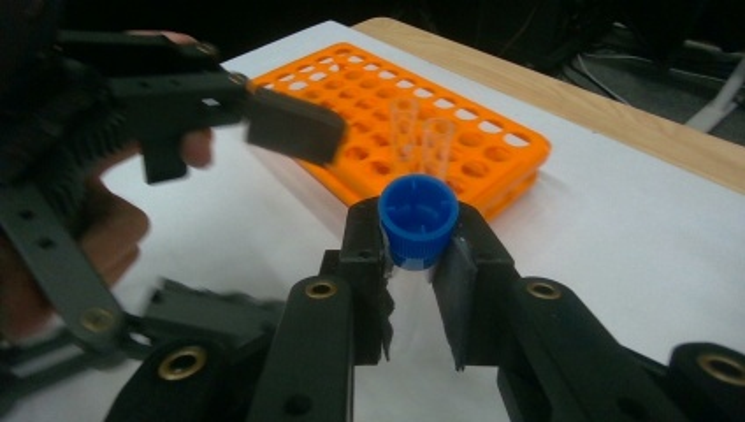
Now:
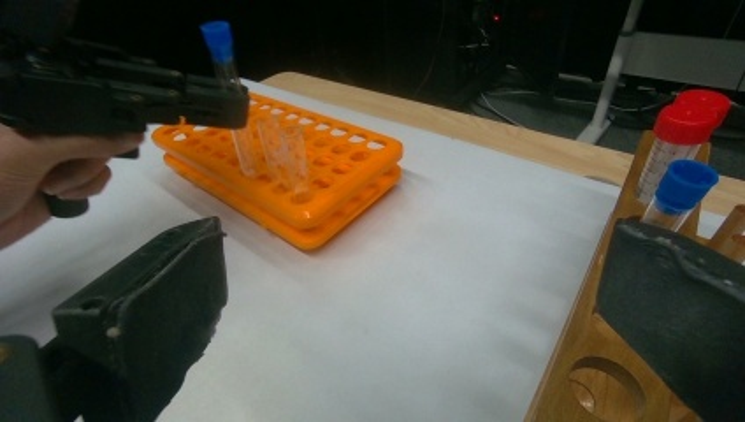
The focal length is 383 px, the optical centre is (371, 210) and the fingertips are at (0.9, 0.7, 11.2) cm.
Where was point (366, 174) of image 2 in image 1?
[508, 182]
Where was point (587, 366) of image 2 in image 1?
out of view
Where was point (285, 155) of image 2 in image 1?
[422, 152]
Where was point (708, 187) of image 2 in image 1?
out of view
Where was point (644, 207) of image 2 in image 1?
out of view
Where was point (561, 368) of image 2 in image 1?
out of view
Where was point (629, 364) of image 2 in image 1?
out of view
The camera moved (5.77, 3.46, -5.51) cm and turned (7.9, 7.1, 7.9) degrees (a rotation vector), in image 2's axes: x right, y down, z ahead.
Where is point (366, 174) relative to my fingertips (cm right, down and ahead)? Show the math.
Match in image 1: (508, 182)
Lens distortion: small
Corrected for the turn = (508, 182) rotated by (-7.9, -7.1, -7.9) degrees = (455, 220)
Parallax in x = 455 - 366 = 89 px
Pixels from centre = 455 - 371 = 84 px
Depth = (focal length * move right - pixels from centre * move ahead) / parallax = (383 * 5.77 - 84 * (-5.51)) / 89 = (2209.91 - (-462.84)) / 89 = 2672.75 / 89 = 30.0 cm
Right of the camera = (x - centre x) * depth / focal length = (366 - 371) * 30.0 / 383 = -0.4 cm
Down from the camera = (y - centre y) * depth / focal length = (174 - 210) * 30.0 / 383 = -2.8 cm
Offset = (right, down, depth) - fingertips = (-0.4, -2.8, 30.0) - (0.9, 0.7, 11.2) = (-1.3, -3.5, 18.8) cm
Would the fingertips close on that exact spot? no
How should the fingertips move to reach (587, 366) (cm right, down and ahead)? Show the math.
Match in image 1: out of view, so can't triangulate
Estimated depth ≈ 13.5 cm
Right of the camera = (x - centre x) * depth / focal length = (587 - 371) * 13.5 / 383 = 7.6 cm
Down from the camera = (y - centre y) * depth / focal length = (366 - 210) * 13.5 / 383 = 5.5 cm
Offset = (right, down, depth) - fingertips = (7.6, 5.5, 13.5) - (0.9, 0.7, 11.2) = (6.7, 4.8, 2.3) cm
Would the fingertips close on that exact spot? no
